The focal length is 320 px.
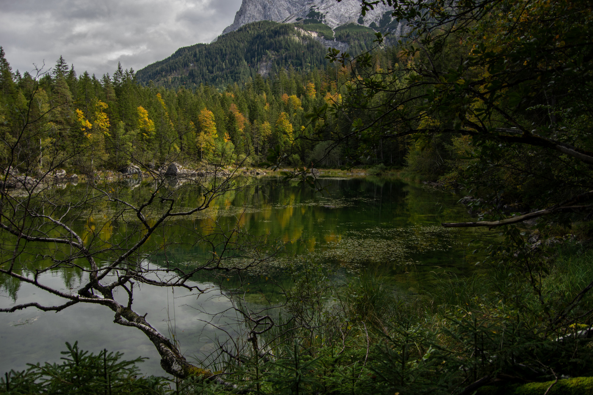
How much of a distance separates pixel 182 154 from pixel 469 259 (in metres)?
7.92

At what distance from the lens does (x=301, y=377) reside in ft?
4.33

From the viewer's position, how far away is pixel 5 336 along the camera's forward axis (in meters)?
5.21

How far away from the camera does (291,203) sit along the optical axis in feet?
64.0

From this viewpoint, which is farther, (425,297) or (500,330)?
(425,297)

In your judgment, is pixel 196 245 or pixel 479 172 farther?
pixel 196 245

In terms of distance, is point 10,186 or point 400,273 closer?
point 10,186

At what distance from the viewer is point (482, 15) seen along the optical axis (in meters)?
1.77

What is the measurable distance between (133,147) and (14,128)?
4.21 feet

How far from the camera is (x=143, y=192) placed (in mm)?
6180

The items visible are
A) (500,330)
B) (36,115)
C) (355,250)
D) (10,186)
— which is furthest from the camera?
(355,250)

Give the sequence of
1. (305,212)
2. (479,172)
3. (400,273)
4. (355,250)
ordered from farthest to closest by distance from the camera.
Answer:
(305,212) → (355,250) → (400,273) → (479,172)

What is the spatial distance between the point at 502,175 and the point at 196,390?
13.6m

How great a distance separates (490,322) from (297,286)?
9.28 feet

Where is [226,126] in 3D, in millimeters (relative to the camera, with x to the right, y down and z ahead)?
(-11055, -11229, 50438)

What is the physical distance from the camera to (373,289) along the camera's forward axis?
550cm

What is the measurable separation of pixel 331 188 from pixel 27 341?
81.5 feet

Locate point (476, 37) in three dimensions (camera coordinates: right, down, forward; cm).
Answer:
(192, -171, 339)

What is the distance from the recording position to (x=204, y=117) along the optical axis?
140 feet

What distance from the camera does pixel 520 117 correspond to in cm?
1229

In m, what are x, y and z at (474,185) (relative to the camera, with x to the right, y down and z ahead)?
(1.40, -0.09, 2.49)

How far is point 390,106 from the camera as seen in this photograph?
6.48ft

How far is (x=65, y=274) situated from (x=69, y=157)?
23.6 ft
